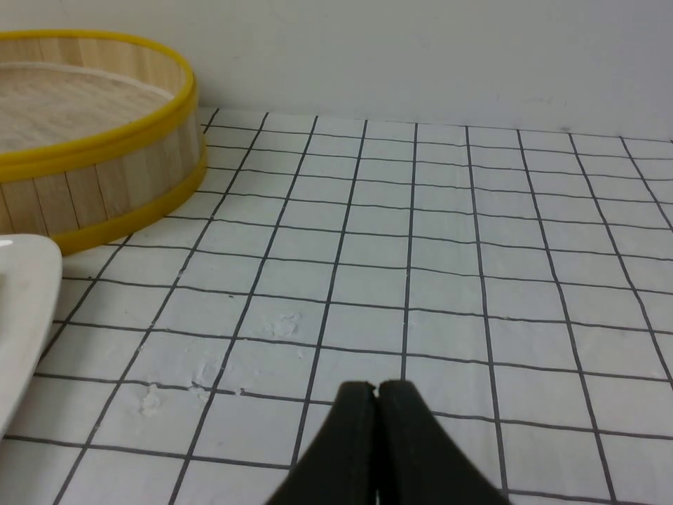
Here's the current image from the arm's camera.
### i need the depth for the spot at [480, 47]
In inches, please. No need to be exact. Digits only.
22

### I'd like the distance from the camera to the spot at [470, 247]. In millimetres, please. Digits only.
421

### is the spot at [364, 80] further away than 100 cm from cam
No.

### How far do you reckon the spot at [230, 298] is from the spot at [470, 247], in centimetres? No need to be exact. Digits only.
16

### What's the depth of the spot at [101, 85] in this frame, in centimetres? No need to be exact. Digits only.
57

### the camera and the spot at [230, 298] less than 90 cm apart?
Yes.

